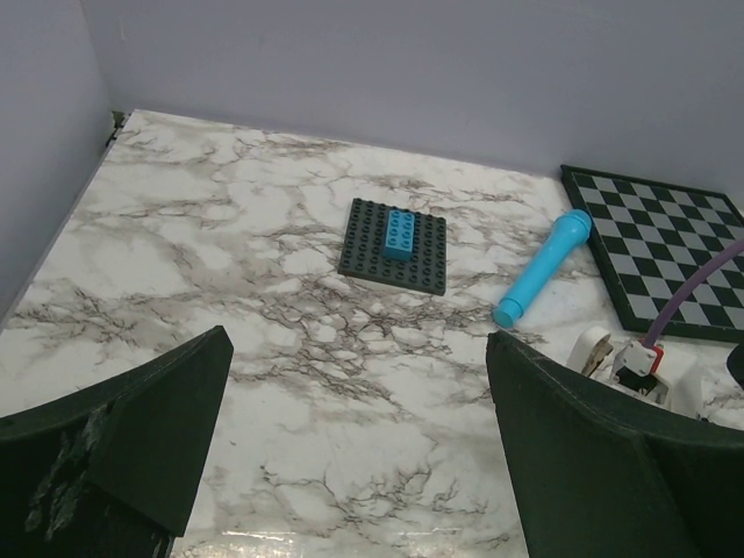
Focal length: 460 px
Query: Measure how far the blue brick is from the gripper's fingertips. Give it in centimetres.
Result: 40.4
